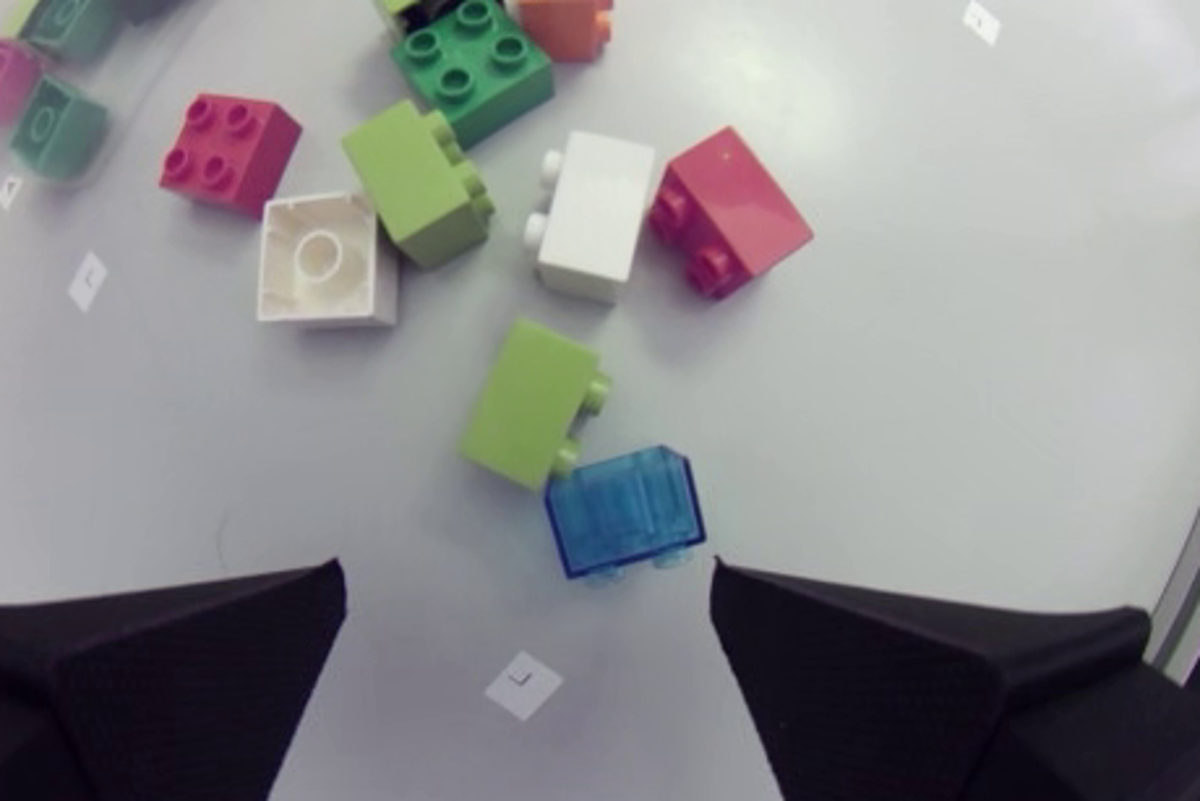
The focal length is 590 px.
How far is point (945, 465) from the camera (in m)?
0.143
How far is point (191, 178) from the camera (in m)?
0.138
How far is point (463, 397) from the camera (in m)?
0.154
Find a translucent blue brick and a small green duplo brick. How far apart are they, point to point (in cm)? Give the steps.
Translucent blue brick: pixel (622, 507), depth: about 12.2 cm
Small green duplo brick: pixel (546, 382), depth: about 12.1 cm
Offset across the image: about 3.0 cm
Depth offset = 12.2 - 12.1 = 0.1 cm
Total distance = sqrt(offset across the image^2 + depth offset^2) = sqrt(3.0^2 + 0.1^2) = 3.0 cm
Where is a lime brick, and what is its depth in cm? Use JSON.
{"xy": [421, 181], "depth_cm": 12.0}
